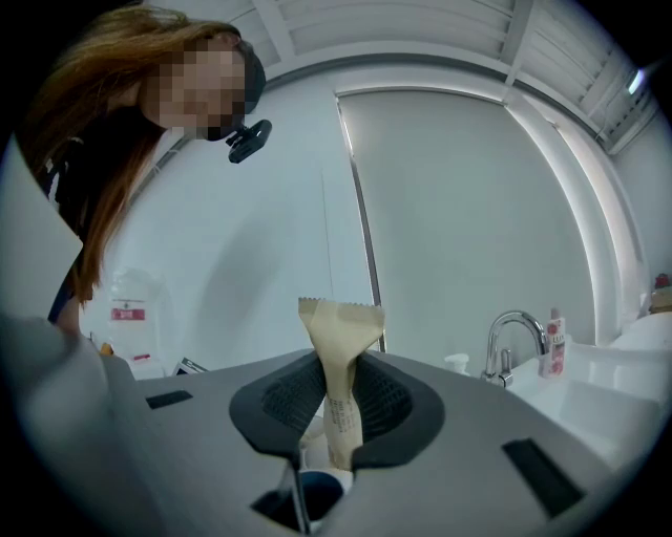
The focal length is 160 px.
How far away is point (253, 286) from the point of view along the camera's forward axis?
0.481 metres

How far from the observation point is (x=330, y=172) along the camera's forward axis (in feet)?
1.798

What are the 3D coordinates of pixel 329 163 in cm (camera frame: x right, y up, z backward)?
(-3.4, 41.8, -55.5)

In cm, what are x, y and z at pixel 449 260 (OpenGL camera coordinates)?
(43.7, 3.4, -54.4)

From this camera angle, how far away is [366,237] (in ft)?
2.067

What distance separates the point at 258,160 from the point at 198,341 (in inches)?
32.10

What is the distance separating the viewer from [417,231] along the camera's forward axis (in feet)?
1.917

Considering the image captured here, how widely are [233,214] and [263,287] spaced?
355mm

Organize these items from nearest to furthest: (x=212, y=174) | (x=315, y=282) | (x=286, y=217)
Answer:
(x=315, y=282) → (x=286, y=217) → (x=212, y=174)

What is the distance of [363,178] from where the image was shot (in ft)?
2.218

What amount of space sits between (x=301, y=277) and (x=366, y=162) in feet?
2.166

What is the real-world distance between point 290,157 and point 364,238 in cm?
47.2

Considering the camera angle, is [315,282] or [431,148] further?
[431,148]

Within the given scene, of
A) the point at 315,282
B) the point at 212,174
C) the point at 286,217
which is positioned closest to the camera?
the point at 315,282

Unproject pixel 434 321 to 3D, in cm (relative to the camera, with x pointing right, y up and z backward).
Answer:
(34.7, -18.8, -50.5)

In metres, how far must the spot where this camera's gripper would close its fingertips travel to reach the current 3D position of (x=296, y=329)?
0.357

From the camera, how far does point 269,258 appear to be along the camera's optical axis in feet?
1.612

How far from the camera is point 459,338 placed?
0.479m

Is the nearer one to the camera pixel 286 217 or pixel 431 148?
pixel 286 217

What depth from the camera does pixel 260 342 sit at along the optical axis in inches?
16.84

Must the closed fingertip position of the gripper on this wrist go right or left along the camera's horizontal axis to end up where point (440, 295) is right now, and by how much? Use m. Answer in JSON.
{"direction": "right", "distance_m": 0.386}

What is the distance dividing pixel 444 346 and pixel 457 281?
0.816ft

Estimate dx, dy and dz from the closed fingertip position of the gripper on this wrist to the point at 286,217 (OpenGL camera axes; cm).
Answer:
(-16.9, 22.9, -40.6)

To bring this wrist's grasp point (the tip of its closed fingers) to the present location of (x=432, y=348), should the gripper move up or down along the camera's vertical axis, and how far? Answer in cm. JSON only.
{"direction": "down", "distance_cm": 23.3}

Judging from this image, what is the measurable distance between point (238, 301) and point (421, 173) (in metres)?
0.934

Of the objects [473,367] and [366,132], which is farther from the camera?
[366,132]

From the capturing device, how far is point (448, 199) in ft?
1.938
